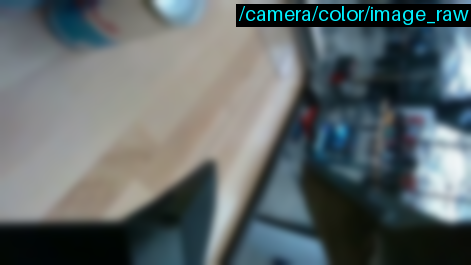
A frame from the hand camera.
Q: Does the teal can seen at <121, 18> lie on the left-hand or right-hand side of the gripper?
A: Left
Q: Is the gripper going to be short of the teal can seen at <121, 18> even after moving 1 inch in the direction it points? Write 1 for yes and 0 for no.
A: 1
